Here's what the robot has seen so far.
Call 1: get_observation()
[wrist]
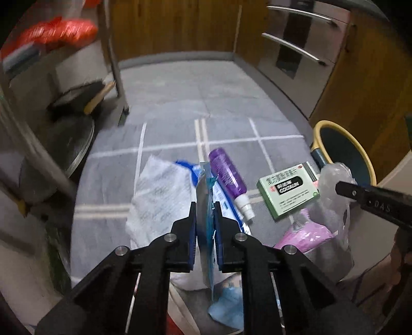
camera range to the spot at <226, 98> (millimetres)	832
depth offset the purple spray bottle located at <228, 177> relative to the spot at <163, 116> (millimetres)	-474
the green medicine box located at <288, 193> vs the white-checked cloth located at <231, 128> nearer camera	green medicine box
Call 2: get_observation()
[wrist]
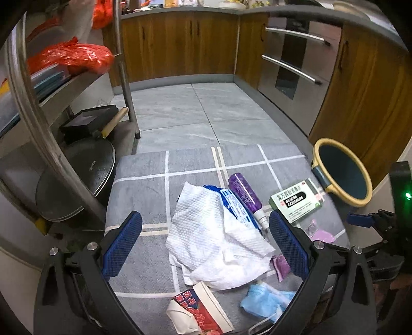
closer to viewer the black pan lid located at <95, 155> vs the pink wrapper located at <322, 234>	pink wrapper
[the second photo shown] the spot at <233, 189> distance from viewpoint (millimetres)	312
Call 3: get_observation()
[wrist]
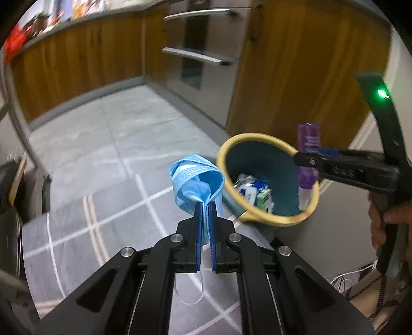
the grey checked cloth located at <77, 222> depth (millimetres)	225
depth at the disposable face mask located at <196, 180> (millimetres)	126
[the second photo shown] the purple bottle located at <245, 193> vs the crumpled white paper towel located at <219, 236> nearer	crumpled white paper towel
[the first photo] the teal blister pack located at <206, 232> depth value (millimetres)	92
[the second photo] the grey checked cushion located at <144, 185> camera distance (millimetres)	323
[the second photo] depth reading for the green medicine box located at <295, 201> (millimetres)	283
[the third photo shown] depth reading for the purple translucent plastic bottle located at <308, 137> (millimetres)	168
